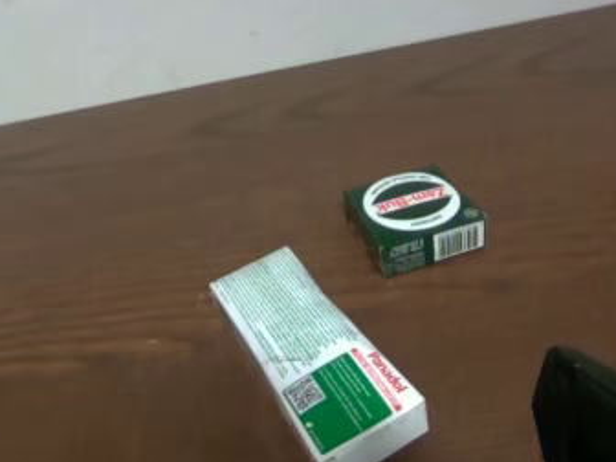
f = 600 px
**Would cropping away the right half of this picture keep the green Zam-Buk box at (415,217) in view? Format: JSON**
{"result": "no"}

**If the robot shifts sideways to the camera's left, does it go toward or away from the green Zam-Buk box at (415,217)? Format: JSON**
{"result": "away from"}

